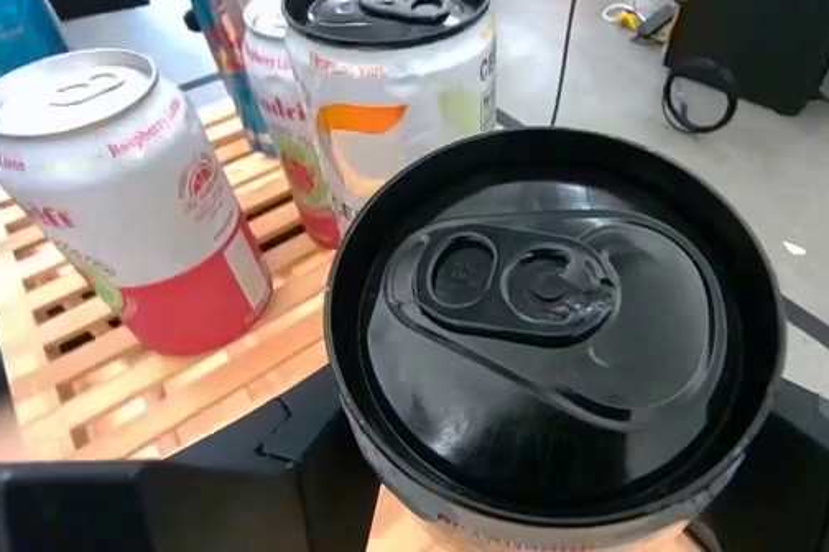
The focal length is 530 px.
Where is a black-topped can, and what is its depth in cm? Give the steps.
Location: (553, 319)
Opposite edges: (329, 338), (783, 338)
Span in pixels = 783 - 329 = 454 px
Real span: about 6.1 cm
Depth = focal length * real span / span in pixels = 530 * 6.1 / 454 = 7.1 cm
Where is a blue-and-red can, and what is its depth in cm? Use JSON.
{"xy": [13, 35], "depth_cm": 21.5}
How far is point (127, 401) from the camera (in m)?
0.23
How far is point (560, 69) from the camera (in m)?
2.35
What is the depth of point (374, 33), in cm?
13.1
